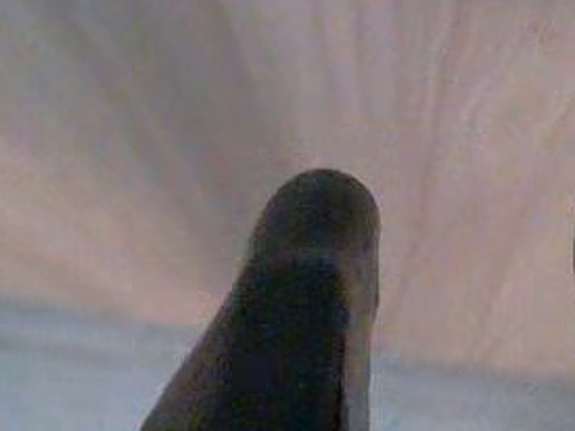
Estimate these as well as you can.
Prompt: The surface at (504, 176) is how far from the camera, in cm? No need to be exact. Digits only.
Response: 21

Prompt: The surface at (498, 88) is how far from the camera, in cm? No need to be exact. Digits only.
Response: 17

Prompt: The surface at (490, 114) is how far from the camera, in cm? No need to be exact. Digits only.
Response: 18

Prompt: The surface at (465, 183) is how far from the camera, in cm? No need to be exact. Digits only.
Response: 22

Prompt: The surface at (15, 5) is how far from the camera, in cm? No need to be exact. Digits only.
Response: 18

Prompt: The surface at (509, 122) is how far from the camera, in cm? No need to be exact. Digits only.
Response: 18

